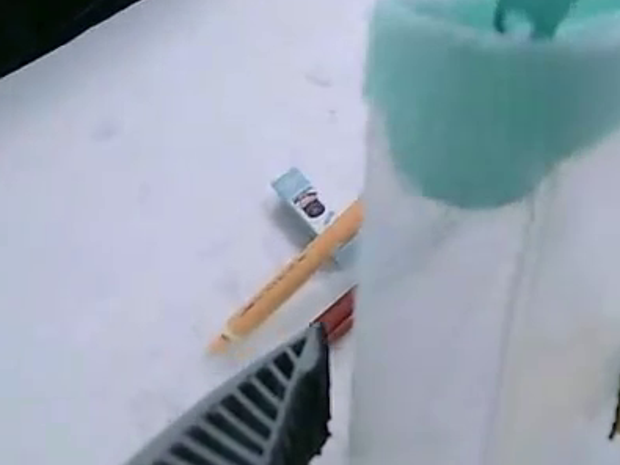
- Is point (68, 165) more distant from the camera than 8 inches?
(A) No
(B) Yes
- (B)
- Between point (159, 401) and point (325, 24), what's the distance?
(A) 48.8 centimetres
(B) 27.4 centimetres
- (B)
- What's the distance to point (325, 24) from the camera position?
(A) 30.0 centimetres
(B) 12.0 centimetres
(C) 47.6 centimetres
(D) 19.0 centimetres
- (C)
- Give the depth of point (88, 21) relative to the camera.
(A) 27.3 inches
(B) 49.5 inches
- (A)
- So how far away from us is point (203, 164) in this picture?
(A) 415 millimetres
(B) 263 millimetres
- (A)
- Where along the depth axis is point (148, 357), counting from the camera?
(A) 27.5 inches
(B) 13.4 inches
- (B)
